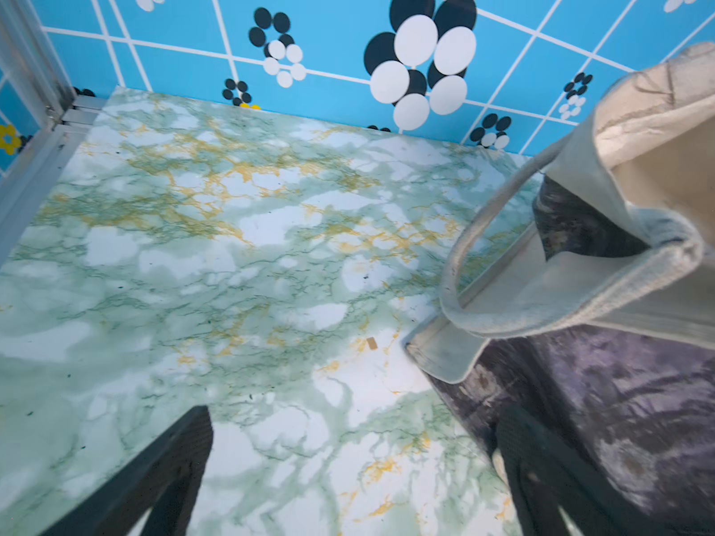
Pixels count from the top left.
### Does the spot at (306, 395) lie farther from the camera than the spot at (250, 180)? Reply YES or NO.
NO

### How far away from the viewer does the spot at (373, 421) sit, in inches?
~10 inches

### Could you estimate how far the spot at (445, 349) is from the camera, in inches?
~12 inches

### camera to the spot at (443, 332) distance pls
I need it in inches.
~12 inches

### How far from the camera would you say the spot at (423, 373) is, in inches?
~12 inches

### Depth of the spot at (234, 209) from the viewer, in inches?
~13 inches

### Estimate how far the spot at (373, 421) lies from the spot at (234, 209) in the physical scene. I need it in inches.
~10 inches

